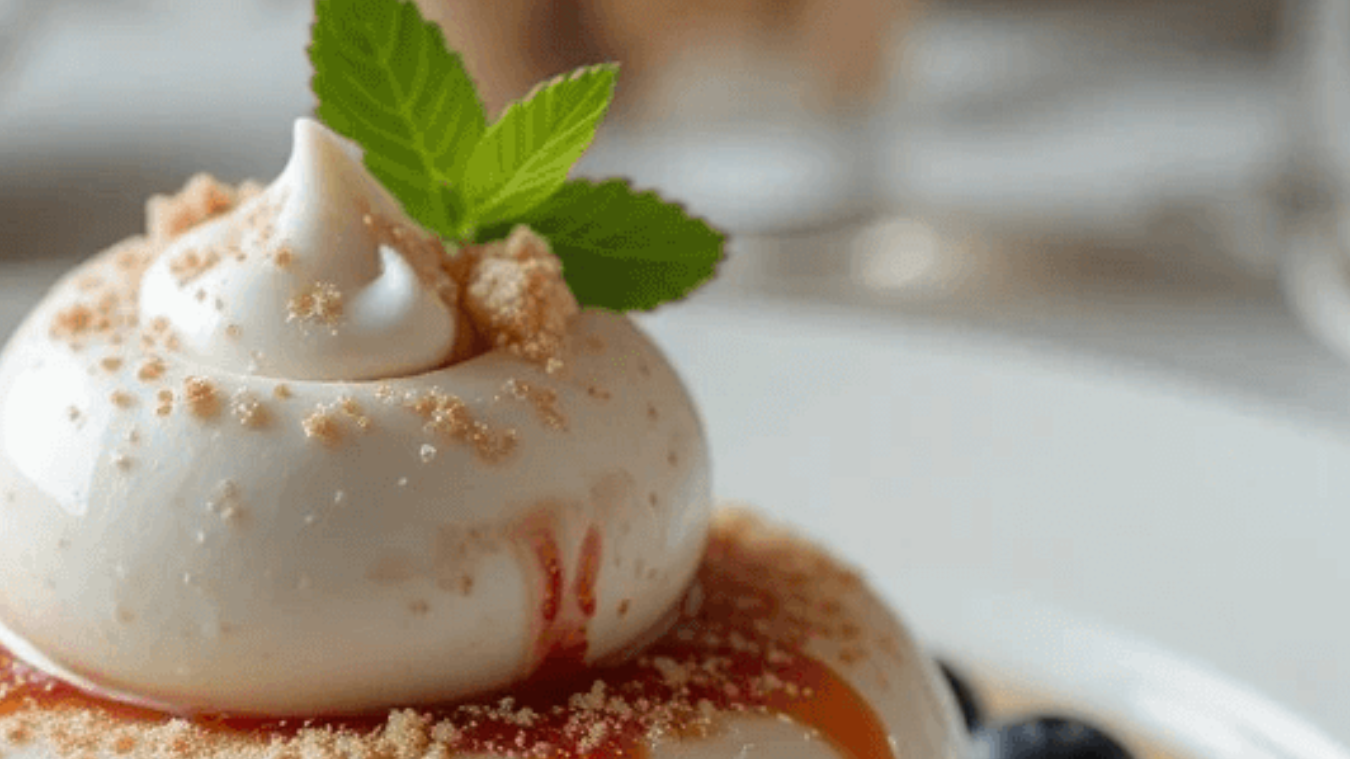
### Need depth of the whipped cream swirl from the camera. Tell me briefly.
315 mm or so.

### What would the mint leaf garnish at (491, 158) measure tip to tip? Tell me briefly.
Maybe 31 mm.

